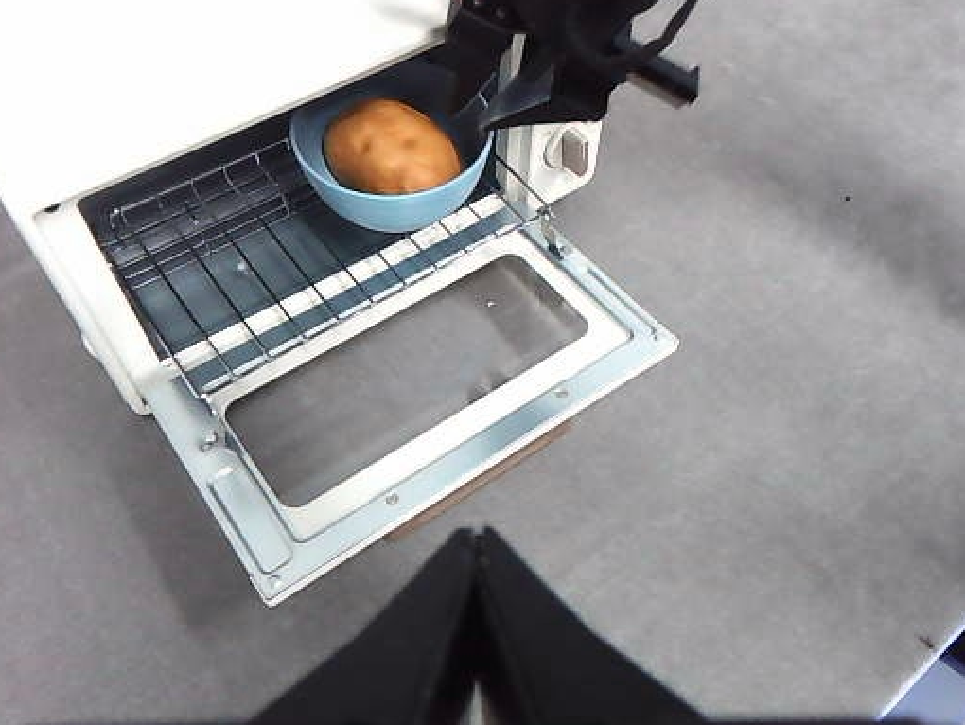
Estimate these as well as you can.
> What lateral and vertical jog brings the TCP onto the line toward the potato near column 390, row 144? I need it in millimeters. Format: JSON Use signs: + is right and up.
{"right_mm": -51, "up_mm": 25}
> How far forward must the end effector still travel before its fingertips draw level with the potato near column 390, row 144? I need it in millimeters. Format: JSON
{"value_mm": 428}
